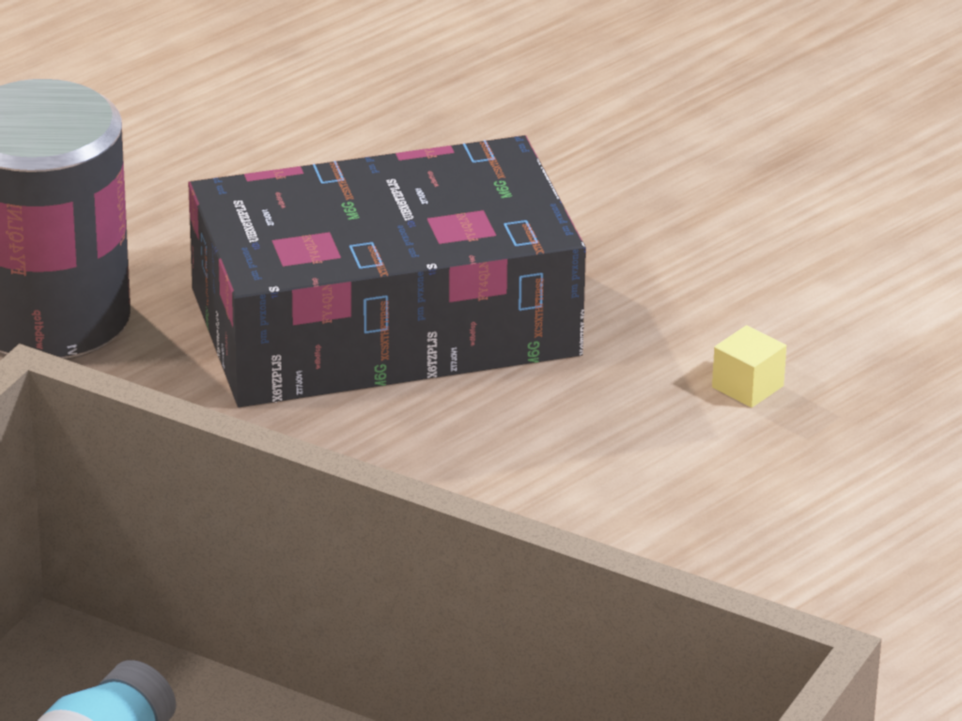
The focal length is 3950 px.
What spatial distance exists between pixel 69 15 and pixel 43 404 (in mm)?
499

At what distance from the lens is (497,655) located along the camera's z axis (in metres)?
1.535

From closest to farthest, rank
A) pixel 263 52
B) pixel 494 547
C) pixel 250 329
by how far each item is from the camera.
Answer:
pixel 494 547 → pixel 250 329 → pixel 263 52

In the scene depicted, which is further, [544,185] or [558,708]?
[544,185]

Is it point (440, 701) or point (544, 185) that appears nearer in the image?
point (440, 701)

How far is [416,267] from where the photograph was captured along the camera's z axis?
5.745 ft

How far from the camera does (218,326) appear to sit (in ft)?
5.851

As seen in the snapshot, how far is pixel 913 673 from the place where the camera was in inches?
63.83

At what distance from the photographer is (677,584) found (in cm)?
147.5

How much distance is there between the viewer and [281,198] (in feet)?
5.890

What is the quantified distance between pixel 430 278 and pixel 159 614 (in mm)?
223

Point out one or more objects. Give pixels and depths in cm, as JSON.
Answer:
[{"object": "block", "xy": [749, 366], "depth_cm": 176.0}]

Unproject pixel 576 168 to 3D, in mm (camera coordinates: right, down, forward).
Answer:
(47, -94, 1931)

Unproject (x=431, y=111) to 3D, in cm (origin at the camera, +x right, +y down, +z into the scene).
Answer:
(-2.5, -12.4, 197.3)

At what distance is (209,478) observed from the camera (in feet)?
5.128

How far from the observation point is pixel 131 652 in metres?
1.621

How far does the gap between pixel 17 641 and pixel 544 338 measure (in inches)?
11.85

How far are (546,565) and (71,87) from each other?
403mm
